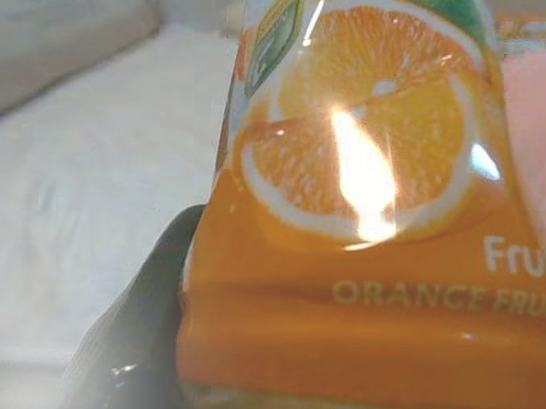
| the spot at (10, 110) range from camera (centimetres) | 79.0 |
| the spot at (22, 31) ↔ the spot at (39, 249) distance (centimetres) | 54.0 |
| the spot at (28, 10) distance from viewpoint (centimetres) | 80.9 |
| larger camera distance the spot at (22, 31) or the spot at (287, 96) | spot at (22, 31) |
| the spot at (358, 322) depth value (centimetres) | 6.2 |
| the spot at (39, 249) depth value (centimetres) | 45.3 |
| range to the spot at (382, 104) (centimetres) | 6.2 |
